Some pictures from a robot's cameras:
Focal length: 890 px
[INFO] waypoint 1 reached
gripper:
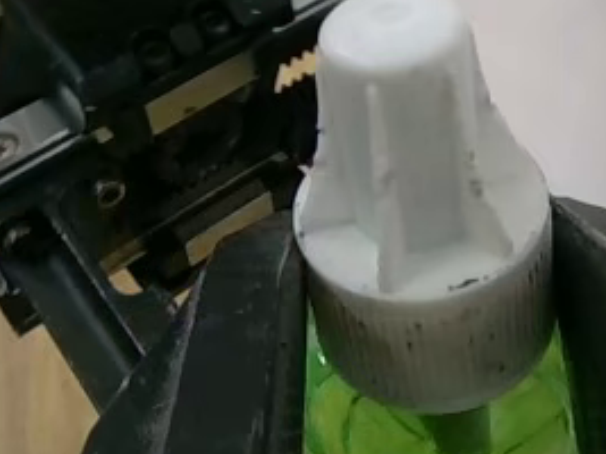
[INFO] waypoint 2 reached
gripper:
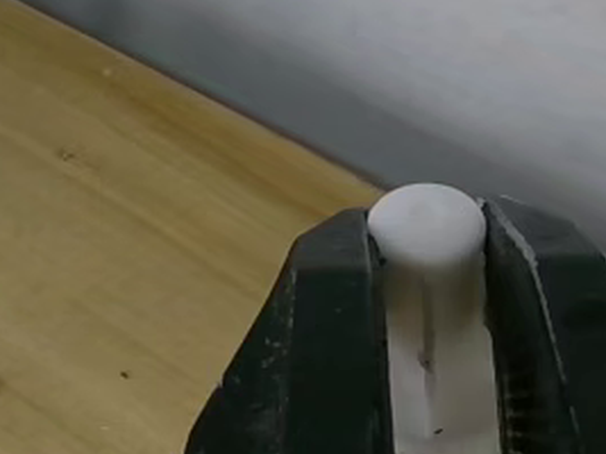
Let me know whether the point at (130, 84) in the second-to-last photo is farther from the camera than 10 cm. yes
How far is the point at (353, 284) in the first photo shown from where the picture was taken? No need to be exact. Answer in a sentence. The point at (353, 284) in the first photo shown is at a depth of 9 cm.
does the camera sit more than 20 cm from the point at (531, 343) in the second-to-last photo no
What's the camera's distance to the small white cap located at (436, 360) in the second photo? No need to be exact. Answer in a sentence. The depth of the small white cap located at (436, 360) in the second photo is 10 cm.
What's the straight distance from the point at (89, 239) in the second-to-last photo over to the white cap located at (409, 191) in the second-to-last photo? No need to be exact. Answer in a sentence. The estimated distance from the white cap located at (409, 191) in the second-to-last photo to the point at (89, 239) in the second-to-last photo is 7 cm.
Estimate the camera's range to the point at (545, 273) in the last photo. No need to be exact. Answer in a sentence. From where the picture was taken, the point at (545, 273) in the last photo is about 8 cm away.
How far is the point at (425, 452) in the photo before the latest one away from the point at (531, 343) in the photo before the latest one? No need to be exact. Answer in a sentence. distance from the point at (425, 452) in the photo before the latest one to the point at (531, 343) in the photo before the latest one is roughly 2 cm
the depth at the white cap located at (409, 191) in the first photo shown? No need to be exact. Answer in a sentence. The white cap located at (409, 191) in the first photo shown has a depth from the camera of 8 cm.
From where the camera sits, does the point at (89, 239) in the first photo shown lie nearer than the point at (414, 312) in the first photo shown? no
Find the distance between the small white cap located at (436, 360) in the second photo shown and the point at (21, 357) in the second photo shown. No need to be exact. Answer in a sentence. The distance separating the small white cap located at (436, 360) in the second photo shown and the point at (21, 357) in the second photo shown is roughly 10 cm.
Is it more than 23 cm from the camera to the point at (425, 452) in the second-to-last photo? no
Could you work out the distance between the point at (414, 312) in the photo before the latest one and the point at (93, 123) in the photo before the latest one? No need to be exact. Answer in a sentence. The point at (414, 312) in the photo before the latest one and the point at (93, 123) in the photo before the latest one are 6 cm apart.
